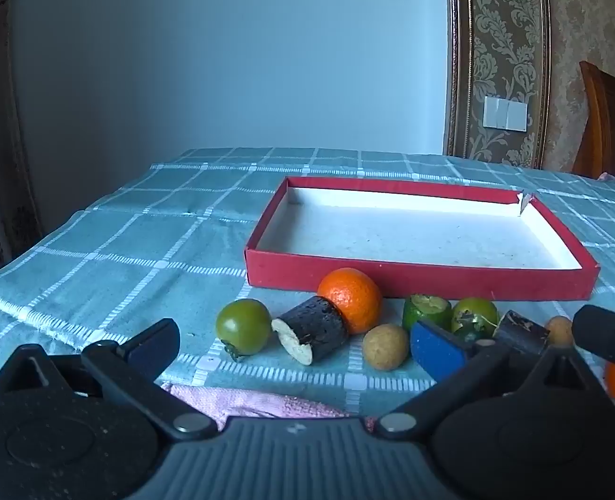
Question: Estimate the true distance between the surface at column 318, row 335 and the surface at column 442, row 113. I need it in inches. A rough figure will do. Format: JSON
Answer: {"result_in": 34}

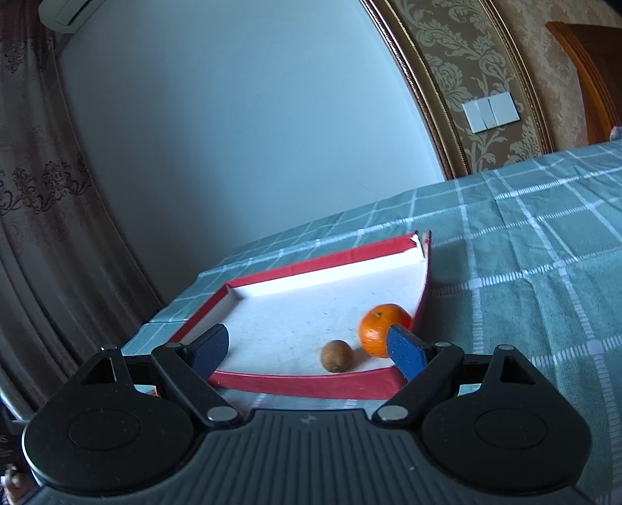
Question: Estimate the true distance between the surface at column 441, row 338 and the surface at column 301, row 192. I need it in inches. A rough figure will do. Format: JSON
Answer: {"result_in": 30}

